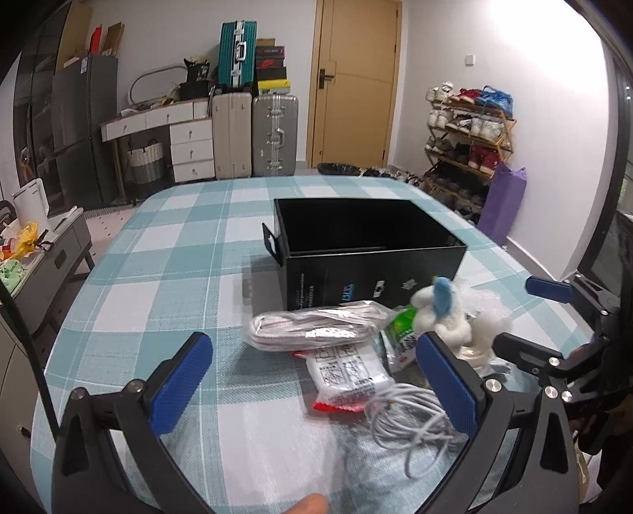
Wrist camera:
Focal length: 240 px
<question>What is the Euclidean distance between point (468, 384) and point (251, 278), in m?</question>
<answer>0.233 m</answer>
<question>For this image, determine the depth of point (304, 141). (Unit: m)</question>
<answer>2.201 m</answer>
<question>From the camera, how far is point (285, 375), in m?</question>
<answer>0.170 m</answer>
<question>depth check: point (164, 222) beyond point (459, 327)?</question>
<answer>yes</answer>
